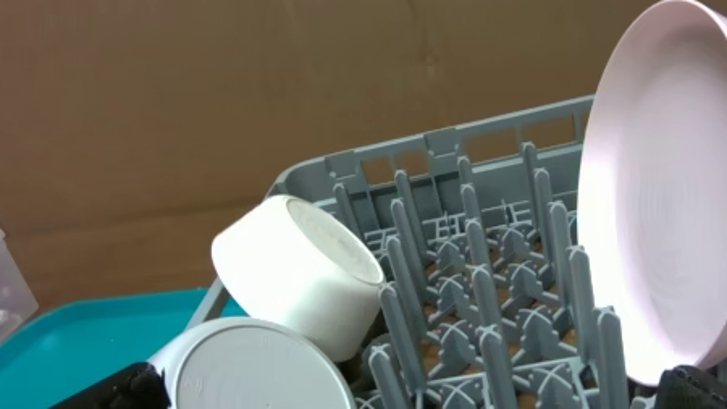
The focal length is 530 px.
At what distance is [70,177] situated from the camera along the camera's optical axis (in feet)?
2.732

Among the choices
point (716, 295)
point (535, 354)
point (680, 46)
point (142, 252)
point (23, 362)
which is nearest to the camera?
point (716, 295)

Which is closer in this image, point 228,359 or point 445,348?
point 228,359

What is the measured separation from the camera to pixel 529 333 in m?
0.324

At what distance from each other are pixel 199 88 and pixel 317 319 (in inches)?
18.76

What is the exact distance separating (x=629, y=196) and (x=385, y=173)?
0.785 feet

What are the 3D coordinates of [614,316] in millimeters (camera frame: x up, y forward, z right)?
(-49, 223, 112)

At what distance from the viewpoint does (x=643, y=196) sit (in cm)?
28.7

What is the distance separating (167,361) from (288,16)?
1.564 feet

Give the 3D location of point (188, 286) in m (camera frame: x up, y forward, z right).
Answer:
(-0.087, 0.574, -0.184)

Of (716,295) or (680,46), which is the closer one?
(716,295)

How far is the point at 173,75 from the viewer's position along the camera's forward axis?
0.690 meters

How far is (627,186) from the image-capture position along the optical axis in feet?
1.003

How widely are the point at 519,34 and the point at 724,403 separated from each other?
1.722 feet

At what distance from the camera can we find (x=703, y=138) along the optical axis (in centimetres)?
22.8

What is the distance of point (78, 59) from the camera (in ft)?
2.379

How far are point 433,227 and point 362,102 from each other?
8.08 inches

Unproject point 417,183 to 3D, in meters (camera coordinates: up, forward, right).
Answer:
(0.020, 0.492, 0.052)

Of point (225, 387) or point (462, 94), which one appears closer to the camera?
point (225, 387)

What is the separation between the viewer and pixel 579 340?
0.298 metres

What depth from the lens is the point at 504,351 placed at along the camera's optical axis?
23.7cm

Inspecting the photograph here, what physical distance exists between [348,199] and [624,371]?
1.012 feet

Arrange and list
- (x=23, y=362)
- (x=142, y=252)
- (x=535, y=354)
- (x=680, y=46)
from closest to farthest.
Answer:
(x=680, y=46)
(x=535, y=354)
(x=23, y=362)
(x=142, y=252)
